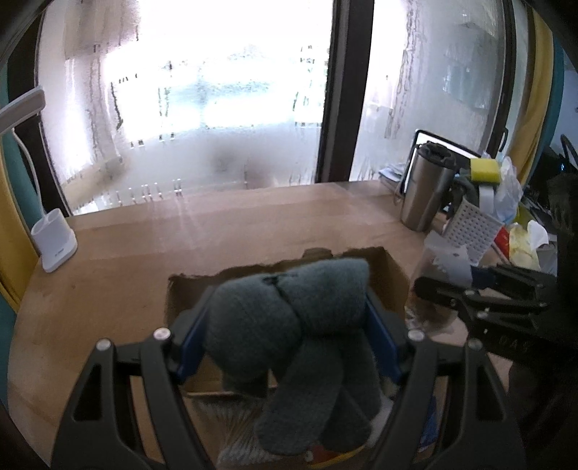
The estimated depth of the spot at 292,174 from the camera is 22.1 in.
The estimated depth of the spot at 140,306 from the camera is 9.5 in.
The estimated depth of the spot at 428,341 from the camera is 2.5 in.
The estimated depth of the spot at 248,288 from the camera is 3.7 in.
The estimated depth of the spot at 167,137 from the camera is 15.8 in.
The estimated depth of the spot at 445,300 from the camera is 4.6 in.
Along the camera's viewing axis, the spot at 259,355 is 3.2 in out.
